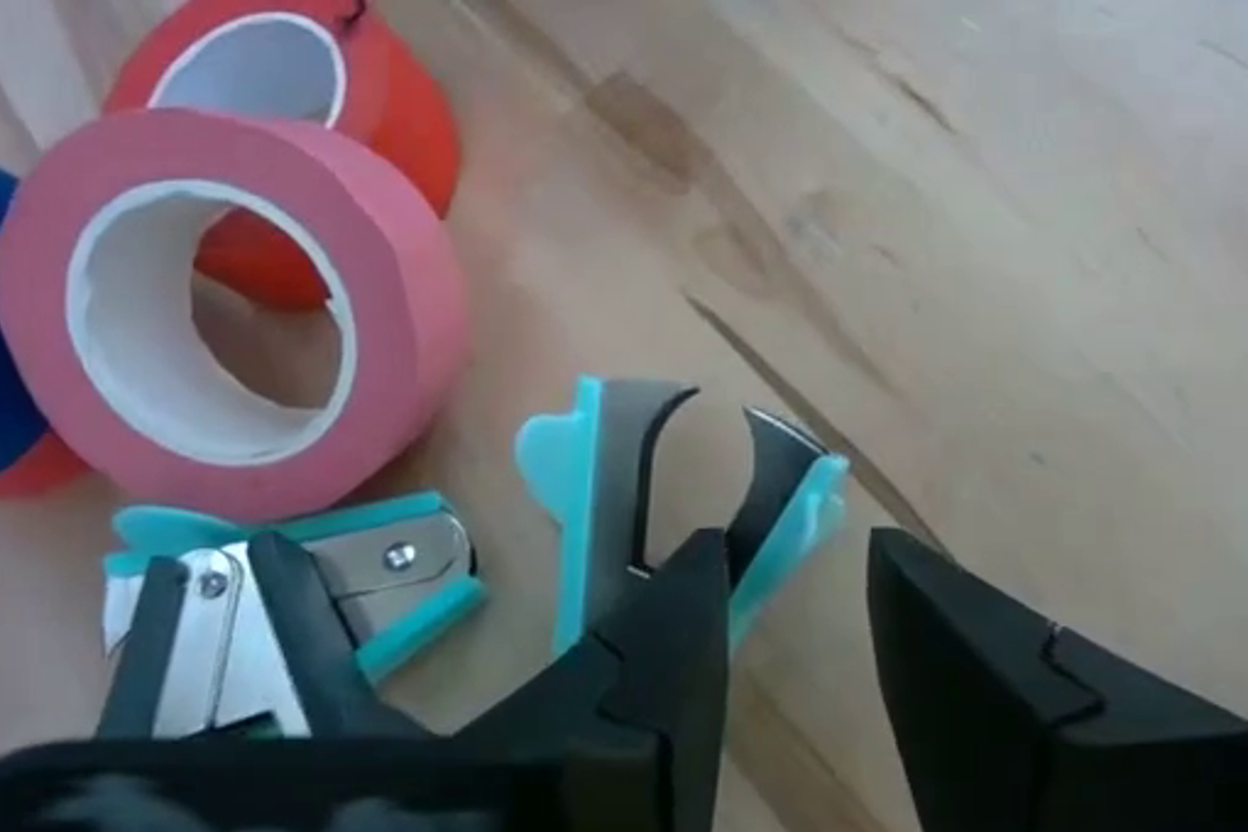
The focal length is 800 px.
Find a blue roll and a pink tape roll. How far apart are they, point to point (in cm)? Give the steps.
Blue roll: at (6, 427), depth ≈ 12.8 cm
Pink tape roll: at (241, 456), depth ≈ 12.3 cm
Gap in the image plane ≈ 4.2 cm
Depth gap = 12.8 − 12.3 = 0.5 cm
Total distance = √(gap in the image plane² + depth gap²) = √(4.2² + 0.5²) = 4.2 cm
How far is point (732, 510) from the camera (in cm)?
13.4
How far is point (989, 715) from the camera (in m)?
0.070
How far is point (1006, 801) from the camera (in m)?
0.067
